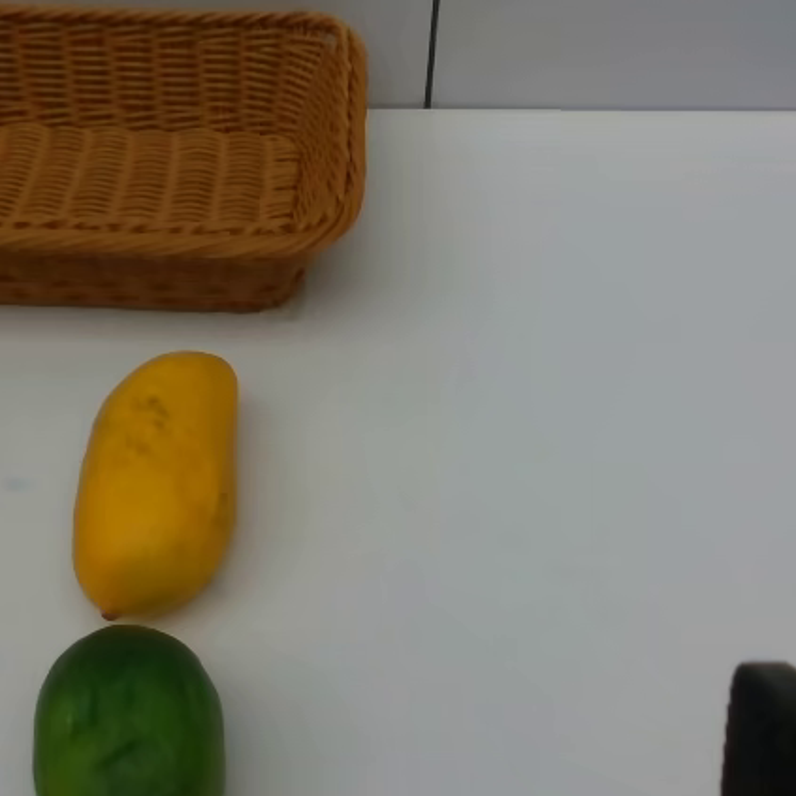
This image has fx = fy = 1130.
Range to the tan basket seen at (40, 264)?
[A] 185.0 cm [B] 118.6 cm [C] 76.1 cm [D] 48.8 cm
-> [D] 48.8 cm
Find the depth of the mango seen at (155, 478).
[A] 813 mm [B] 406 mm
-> [B] 406 mm
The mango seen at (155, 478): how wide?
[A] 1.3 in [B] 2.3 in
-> [B] 2.3 in
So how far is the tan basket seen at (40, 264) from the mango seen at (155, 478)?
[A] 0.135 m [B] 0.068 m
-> [A] 0.135 m
